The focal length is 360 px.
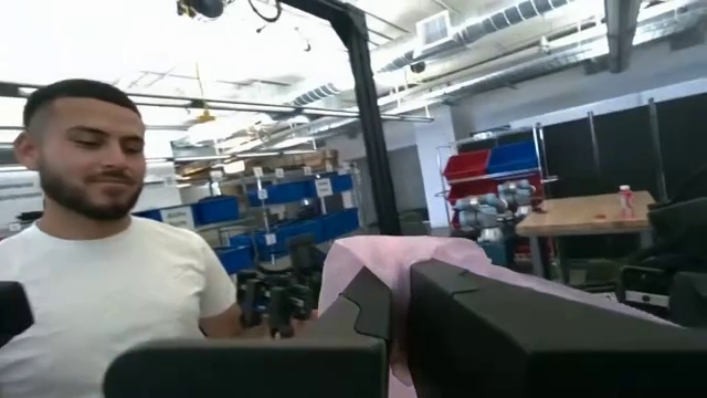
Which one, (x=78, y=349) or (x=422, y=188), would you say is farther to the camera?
(x=422, y=188)

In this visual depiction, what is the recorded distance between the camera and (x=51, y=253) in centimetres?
60.2

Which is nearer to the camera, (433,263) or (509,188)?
(433,263)

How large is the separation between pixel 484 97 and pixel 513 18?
5.528ft

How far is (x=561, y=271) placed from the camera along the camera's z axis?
125.38 inches

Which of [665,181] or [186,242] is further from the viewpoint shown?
[665,181]

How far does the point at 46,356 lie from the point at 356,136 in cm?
517.6

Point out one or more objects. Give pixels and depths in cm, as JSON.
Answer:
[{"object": "white shirt", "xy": [99, 275], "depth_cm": 62.7}]

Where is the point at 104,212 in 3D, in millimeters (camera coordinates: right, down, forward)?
(-451, 21, 638)

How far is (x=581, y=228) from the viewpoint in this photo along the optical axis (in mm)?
2083

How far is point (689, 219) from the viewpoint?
37.4 cm

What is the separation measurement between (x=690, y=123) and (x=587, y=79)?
119.0 centimetres

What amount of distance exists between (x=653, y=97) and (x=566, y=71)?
3.309 ft

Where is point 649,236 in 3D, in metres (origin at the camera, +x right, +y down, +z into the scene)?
(1.594, 0.189, 1.915)

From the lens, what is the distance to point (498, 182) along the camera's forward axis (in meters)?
4.007

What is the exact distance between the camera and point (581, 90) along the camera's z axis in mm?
4363

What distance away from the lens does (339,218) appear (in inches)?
174.33

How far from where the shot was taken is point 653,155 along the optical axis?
3707 mm
